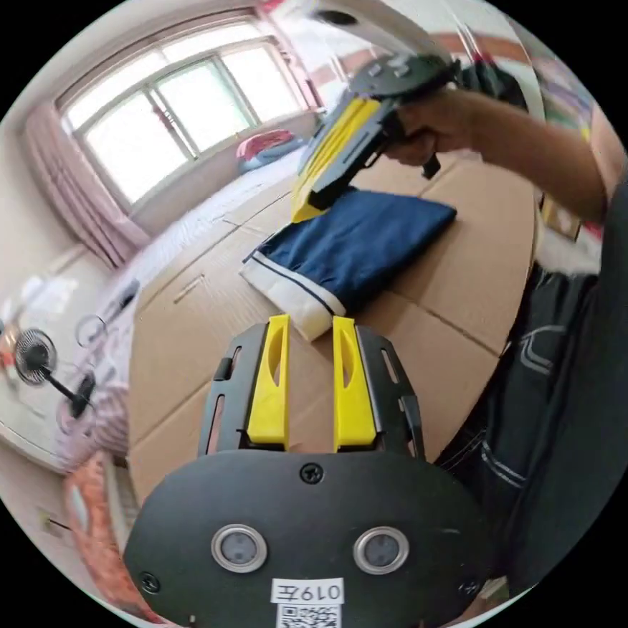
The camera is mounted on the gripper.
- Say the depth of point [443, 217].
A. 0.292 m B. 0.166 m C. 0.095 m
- A
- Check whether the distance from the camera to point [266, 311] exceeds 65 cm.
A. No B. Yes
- A
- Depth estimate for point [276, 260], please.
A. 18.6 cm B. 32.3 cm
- B
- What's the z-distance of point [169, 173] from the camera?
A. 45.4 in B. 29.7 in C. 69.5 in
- C
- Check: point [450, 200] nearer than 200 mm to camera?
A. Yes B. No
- B
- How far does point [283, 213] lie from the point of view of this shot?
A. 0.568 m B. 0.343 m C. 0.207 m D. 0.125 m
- A
